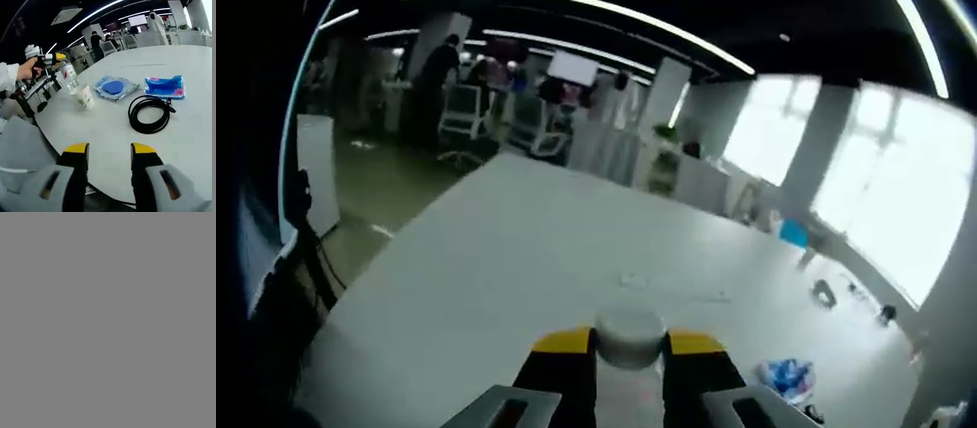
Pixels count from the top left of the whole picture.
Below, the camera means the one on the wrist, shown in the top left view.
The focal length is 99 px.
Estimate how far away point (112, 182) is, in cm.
13.9
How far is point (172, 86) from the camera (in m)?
0.26
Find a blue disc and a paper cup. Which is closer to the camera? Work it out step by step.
Blue disc: at (113, 87), depth ≈ 39.4 cm
Paper cup: at (83, 96), depth ≈ 32.5 cm
Depths: 32.5 < 39.4
Closer to the camera: paper cup
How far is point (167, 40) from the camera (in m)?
2.05
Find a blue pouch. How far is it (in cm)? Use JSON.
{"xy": [165, 86], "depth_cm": 27.4}
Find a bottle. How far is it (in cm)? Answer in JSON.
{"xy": [68, 76], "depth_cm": 37.9}
